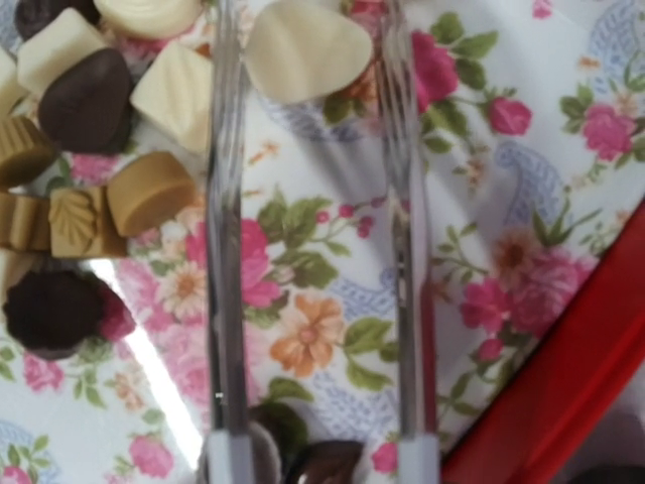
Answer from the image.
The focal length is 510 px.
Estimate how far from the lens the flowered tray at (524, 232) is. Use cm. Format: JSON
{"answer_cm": 14.4}
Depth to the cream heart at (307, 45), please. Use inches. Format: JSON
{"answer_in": 5.4}
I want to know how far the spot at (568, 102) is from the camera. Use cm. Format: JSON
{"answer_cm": 14.3}
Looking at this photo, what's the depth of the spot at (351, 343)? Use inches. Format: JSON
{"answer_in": 5.9}
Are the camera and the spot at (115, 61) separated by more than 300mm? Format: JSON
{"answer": false}
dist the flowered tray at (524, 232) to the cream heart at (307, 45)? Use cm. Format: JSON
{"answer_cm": 8.2}
